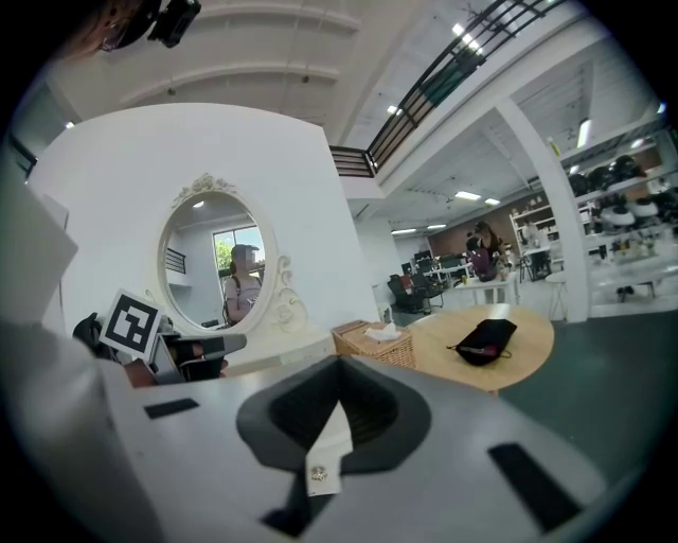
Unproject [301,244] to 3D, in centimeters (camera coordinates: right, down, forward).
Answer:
(-16.8, -12.1, 66.7)

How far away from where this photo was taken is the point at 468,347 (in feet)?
1.06

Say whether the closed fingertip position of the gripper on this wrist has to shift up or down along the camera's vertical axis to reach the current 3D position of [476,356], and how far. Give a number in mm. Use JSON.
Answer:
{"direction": "down", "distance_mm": 160}

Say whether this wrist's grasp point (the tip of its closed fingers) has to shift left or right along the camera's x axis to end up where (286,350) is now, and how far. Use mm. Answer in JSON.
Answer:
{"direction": "left", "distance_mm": 167}

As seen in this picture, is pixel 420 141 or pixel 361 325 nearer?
pixel 361 325

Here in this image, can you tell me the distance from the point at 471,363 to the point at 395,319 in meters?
3.40

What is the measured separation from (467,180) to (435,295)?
2.81 meters

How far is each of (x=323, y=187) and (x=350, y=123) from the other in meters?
3.13

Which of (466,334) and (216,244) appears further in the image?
(216,244)

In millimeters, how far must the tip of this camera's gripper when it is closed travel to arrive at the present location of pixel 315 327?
555

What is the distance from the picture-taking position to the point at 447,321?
617 mm

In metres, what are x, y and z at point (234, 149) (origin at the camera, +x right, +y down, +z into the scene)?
(-0.524, -0.612, 0.587)

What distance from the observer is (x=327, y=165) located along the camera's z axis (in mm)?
809

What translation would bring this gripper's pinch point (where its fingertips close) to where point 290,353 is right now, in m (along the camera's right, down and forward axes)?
(-0.153, 0.206, 0.362)

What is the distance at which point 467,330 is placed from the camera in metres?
0.48

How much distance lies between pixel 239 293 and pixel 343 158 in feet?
10.62

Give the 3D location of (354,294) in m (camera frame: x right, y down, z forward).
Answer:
(0.063, 0.101, 0.741)

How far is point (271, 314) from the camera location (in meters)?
0.57

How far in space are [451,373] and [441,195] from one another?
4354mm

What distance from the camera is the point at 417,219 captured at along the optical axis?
175.40 inches

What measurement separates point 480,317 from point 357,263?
0.60 metres

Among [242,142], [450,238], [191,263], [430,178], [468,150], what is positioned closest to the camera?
[191,263]

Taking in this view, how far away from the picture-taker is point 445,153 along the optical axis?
1734mm

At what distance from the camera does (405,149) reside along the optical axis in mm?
2036

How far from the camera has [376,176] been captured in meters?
2.81

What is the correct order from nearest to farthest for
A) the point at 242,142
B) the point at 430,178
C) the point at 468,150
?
the point at 242,142
the point at 468,150
the point at 430,178

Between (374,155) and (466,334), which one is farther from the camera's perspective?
(374,155)
